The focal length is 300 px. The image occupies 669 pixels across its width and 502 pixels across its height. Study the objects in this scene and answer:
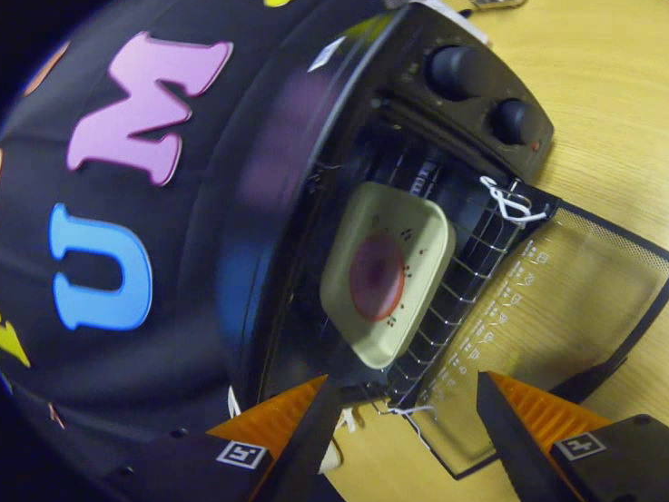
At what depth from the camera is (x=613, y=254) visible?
147mm

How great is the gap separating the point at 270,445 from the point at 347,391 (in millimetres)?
189

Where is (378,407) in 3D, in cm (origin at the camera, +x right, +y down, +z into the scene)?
(4.7, 23.8, 34.4)

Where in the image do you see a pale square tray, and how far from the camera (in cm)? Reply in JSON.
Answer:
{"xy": [386, 271], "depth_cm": 25.4}

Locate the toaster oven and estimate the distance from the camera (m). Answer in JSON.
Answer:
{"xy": [473, 117], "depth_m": 0.143}

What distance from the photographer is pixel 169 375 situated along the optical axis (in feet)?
2.329

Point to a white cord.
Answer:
[509,207]

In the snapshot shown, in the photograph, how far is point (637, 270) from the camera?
0.127 m

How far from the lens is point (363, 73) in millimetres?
112

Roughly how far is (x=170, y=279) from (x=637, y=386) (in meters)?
0.811

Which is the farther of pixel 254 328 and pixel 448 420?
pixel 448 420

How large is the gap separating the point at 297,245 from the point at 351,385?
0.193 m

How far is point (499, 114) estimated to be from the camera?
0.479 feet

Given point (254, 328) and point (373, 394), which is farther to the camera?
point (373, 394)

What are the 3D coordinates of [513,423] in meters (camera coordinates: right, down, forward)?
(0.061, 0.074, 0.077)

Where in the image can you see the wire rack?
(462, 281)

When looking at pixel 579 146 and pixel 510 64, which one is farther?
pixel 510 64

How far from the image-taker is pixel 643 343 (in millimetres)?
112

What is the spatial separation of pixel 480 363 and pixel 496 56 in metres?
0.286

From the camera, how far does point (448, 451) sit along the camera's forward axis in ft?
0.768

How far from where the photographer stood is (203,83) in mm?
483
